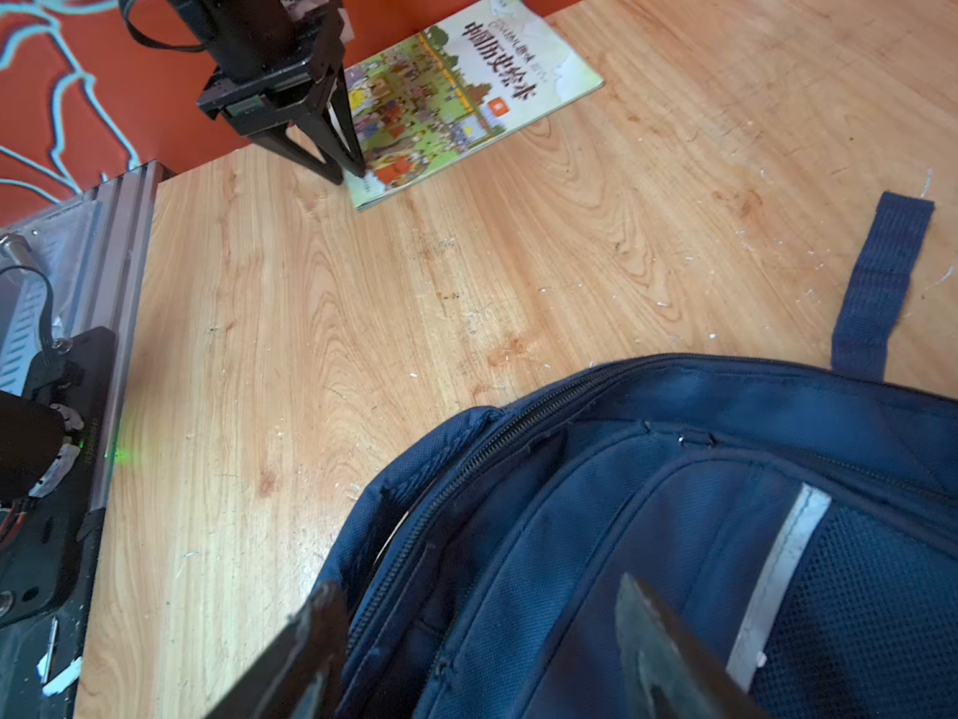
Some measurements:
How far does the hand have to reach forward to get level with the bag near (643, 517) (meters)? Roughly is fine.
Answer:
The remaining forward travel before the fingers are even with the bag near (643, 517) is 0.05 meters.
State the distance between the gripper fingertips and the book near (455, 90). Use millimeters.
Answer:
The distance from the fingertips to the book near (455, 90) is 416 millimeters.
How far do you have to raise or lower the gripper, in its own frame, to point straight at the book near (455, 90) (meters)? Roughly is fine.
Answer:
In the gripper frame, the vertical correction needed to align with the book near (455, 90) is 0.12 meters up.
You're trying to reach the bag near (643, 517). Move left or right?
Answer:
To reach the bag near (643, 517), the hand has to go right.
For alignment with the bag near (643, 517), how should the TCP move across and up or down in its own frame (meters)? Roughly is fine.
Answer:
In the tool frame, pointing the fingers straight at the bag near (643, 517) calls for a shift of 0.06 meters right and 0.03 meters down.
